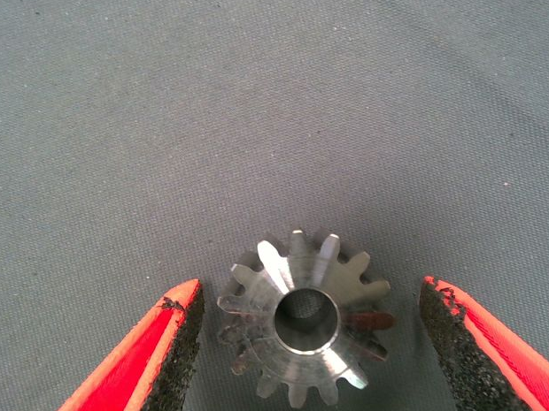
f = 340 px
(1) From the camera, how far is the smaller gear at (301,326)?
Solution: 94 millimeters
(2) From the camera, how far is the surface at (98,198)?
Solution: 106 millimeters
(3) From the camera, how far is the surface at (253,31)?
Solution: 105 millimeters
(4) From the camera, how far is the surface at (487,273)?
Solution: 104 millimeters
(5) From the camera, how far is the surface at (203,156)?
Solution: 105 millimeters
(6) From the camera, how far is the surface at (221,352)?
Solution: 105 millimeters
